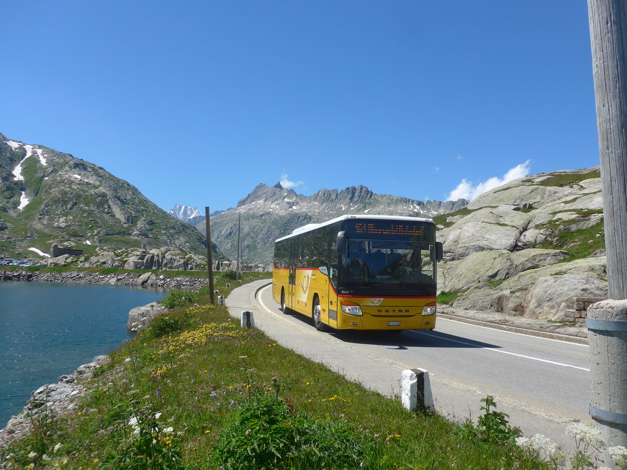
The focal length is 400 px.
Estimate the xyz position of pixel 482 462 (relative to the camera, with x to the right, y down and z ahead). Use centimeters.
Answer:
(172, 232, 412)

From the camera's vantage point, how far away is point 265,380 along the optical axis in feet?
24.2

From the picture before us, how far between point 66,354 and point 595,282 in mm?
25506

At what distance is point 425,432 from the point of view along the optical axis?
197 inches

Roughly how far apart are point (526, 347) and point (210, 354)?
31.5ft

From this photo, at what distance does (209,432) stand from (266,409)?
1579 millimetres

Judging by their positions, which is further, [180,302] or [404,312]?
[180,302]

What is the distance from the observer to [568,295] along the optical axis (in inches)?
696

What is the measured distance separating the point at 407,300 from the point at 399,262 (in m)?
1.22

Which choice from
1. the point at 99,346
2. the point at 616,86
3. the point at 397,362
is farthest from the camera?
the point at 99,346

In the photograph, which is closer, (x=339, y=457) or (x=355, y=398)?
(x=339, y=457)

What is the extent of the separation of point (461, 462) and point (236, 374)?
16.9 ft

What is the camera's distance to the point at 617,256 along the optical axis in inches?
118

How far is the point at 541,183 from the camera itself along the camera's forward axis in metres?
54.7

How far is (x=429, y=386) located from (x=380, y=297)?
22.5 feet

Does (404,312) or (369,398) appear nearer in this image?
(369,398)

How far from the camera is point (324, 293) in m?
14.7

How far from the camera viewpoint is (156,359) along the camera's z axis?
1144 centimetres

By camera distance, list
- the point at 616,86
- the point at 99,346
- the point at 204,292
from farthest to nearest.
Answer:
the point at 204,292 > the point at 99,346 > the point at 616,86

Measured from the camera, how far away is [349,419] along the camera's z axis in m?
5.47

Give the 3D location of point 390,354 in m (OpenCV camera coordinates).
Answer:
(2.18, 3.41, 11.51)

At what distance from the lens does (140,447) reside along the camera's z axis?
12.7ft

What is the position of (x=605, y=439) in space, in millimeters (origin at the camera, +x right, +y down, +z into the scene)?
(2184, 1535, 3029)
